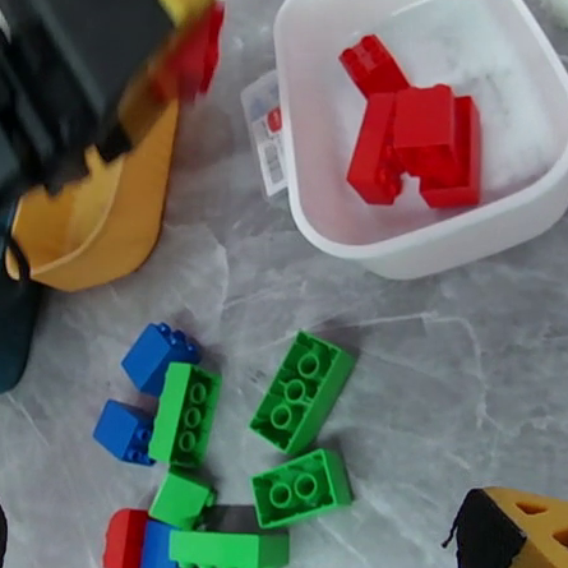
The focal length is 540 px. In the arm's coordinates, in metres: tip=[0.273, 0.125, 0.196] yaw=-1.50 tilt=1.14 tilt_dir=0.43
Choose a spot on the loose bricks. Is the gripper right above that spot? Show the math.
Loose bricks: pixel (300, 387)
Where the gripper would land: (466, 518)
Gap right in the image: about -0.082 m
Gap up in the image: about 0.086 m
Image right, in the arm's axes = (cos(yaw), sin(yaw)) = (cos(-1.50), sin(-1.50)) = (0.071, -0.997)
Image up, in the arm's axes = (-sin(yaw), cos(yaw)) = (0.997, 0.071)
Move = gap right * image right + gap up * image up = -0.082 * (0.071, -0.997) + 0.086 * (0.997, 0.071) = (0.080, 0.088) m
New position = tip + move = (0.273, 0.125) + (0.080, 0.088) = (0.353, 0.213) m
Distance to move = sqrt(0.080^2 + 0.088^2) = 0.119 m
Lined up (within 0.02 m)? 0.119 >= 0.02, so no
